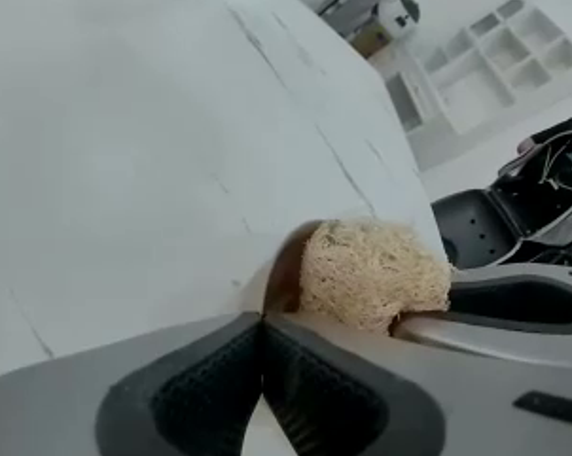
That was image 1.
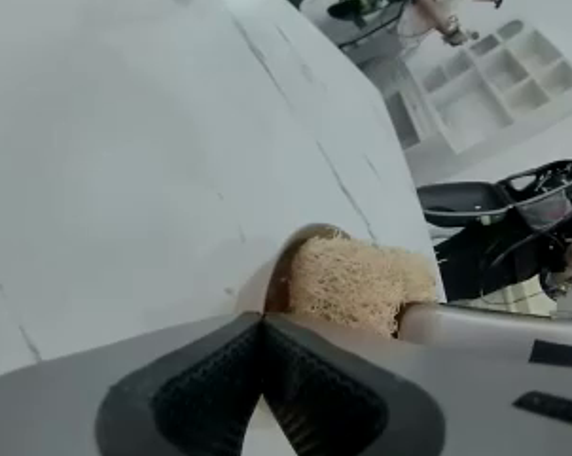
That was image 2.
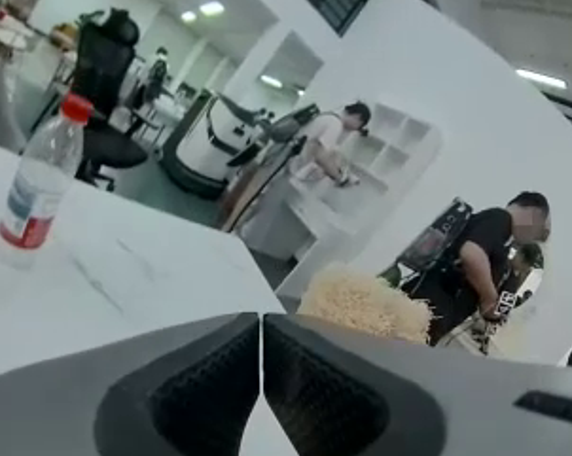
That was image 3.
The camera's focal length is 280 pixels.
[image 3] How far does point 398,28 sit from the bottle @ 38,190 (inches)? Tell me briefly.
155.2 inches

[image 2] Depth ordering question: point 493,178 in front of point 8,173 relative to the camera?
no

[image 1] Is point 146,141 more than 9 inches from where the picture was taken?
no

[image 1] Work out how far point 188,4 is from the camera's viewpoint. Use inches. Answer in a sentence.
I'd say 8.3 inches.

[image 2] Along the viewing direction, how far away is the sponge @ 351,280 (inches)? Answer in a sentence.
The camera is 5.3 inches from the sponge @ 351,280.

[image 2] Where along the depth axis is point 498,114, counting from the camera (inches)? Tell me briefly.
Depth: 74.2 inches.

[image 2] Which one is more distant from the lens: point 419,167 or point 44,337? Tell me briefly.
point 419,167

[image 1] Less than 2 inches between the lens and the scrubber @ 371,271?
no

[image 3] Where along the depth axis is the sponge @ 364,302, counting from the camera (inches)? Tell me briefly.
Around 5.7 inches.

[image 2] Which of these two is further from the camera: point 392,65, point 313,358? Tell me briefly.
Point 392,65, by depth.

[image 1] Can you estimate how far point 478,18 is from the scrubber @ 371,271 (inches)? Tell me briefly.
Close to 125.9 inches.

